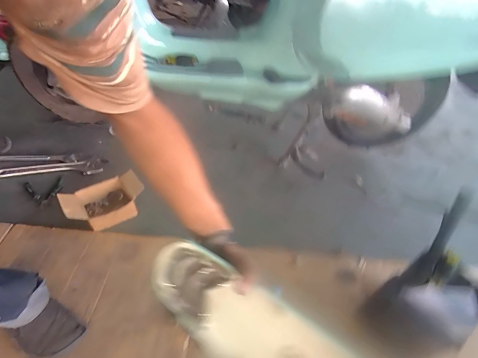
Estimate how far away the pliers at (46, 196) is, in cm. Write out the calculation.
Edge pixels: (23, 186), (62, 179)
True span across the view ≈ 13.6 cm
Apparent span = √((62 - 23)² + (186 - 179)²) = 40 px
Focal length ≈ 270 px
Distance = focal length · true span / apparent span = 270 · 13.6 / 40 = 91.8 cm
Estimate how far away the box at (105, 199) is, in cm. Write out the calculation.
Edge pixels: (56, 195), (138, 195)
True span across the view ≈ 25.9 cm
Apparent span = 138 - 56 = 82 px
Distance = focal length · true span / apparent span = 270 · 25.9 / 82 = 85.3 cm
